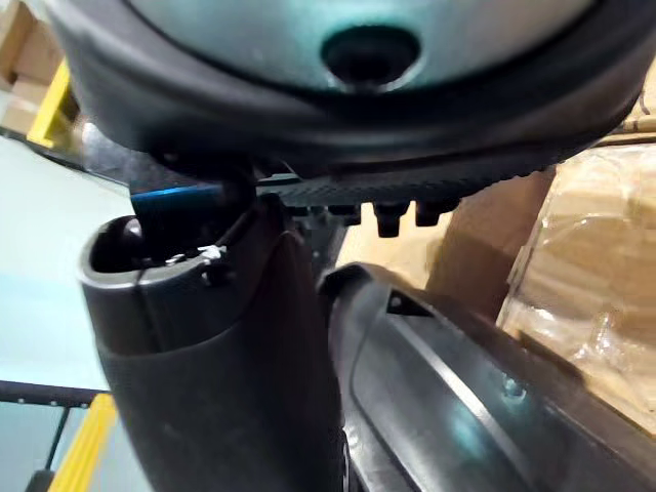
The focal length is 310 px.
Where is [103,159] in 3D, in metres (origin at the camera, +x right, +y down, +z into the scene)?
(-0.043, -0.017, 0.057)

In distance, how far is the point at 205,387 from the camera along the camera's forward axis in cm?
5.6

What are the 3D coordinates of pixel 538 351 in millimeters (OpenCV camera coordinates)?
(88, 43, 132)

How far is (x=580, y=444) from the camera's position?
0.301ft

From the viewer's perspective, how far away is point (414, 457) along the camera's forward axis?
0.135 meters

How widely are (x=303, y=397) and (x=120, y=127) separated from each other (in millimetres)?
64

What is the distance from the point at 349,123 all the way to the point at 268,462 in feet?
0.227

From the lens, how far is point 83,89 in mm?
49

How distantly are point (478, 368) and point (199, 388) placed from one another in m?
0.106

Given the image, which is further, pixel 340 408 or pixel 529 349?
pixel 529 349

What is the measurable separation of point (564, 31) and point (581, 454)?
112 mm

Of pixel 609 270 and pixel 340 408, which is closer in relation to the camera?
pixel 340 408

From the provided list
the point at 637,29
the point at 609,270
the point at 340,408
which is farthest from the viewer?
the point at 609,270

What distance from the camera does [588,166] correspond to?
0.446 feet

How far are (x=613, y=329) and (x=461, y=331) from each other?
0.172 ft

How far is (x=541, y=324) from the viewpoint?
134 mm

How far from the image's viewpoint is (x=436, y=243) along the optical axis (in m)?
0.201

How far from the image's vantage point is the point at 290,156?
58mm

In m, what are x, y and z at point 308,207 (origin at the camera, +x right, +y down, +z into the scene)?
(-0.009, -0.015, 0.107)

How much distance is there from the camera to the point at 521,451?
0.344 feet

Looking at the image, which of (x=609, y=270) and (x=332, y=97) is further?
(x=609, y=270)

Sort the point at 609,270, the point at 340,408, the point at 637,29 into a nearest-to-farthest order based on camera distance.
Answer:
the point at 637,29 → the point at 340,408 → the point at 609,270
